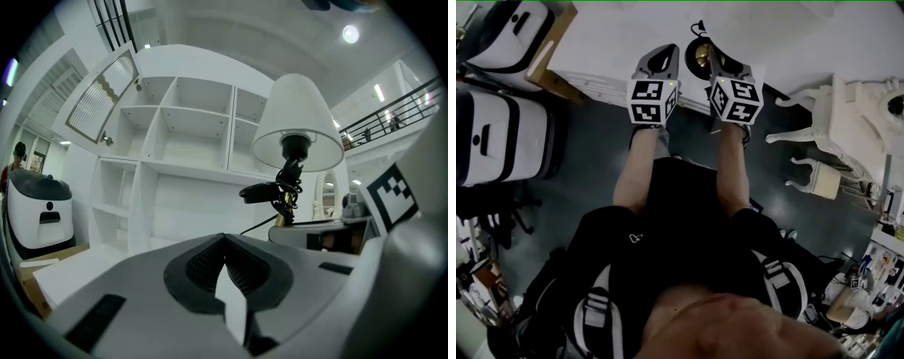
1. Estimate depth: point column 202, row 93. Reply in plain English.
The camera is separated from point column 202, row 93 by 65.8 cm.
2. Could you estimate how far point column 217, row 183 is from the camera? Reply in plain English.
The estimated depth of point column 217, row 183 from the camera is 70.9 cm.
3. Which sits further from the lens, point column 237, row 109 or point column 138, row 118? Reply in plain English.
Of point column 138, row 118 and point column 237, row 109, the one with the larger depth is point column 237, row 109.
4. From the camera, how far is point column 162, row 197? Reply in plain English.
The estimated depth of point column 162, row 197 from the camera is 62.5 cm.
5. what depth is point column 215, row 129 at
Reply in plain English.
Point column 215, row 129 lies at roughly 64.8 cm from the camera.
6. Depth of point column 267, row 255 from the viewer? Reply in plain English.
The range from the camera to point column 267, row 255 is 6.2 cm.
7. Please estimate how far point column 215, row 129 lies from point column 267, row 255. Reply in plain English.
Going straight from point column 215, row 129 to point column 267, row 255 covers 70.6 cm.
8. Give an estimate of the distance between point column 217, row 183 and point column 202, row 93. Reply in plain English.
The Euclidean distance from point column 217, row 183 to point column 202, row 93 measures 69.3 cm.
